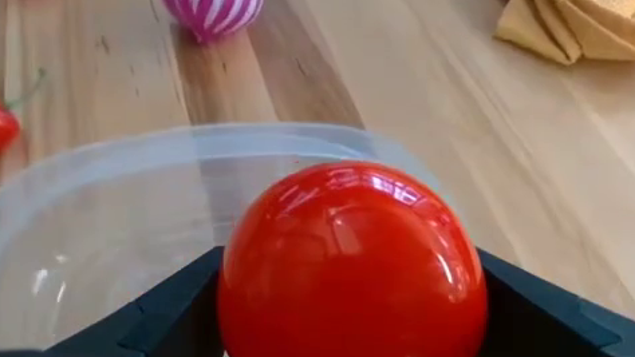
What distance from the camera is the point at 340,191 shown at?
0.079 m

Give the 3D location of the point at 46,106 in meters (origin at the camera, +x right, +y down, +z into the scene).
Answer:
(-0.133, -0.035, 0.209)

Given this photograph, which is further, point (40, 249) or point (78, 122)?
point (78, 122)

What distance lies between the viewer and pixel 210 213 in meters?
0.191

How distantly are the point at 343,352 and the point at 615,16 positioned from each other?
28.4 cm

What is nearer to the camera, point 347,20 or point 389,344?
point 389,344

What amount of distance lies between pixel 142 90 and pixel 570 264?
225 millimetres

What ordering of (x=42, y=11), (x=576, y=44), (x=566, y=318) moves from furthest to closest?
(x=576, y=44), (x=42, y=11), (x=566, y=318)

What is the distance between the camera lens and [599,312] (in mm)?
70

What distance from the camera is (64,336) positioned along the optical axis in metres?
0.156

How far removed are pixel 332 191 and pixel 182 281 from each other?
34 mm

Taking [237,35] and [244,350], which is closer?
[244,350]

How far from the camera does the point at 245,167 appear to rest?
0.205 metres

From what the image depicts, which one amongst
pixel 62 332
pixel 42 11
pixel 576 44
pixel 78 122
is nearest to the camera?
pixel 62 332

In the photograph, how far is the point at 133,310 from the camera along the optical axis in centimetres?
7.0

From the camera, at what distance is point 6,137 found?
18.9 cm

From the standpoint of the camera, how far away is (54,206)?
0.597ft

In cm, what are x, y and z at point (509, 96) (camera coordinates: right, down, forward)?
(11.1, -4.7, 25.5)

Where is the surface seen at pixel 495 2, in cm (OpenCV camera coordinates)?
(12.1, -12.1, 30.3)

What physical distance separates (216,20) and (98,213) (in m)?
0.118

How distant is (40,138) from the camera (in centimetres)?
19.9

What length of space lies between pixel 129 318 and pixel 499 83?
0.249 m

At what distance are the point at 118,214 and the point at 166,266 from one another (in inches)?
1.30
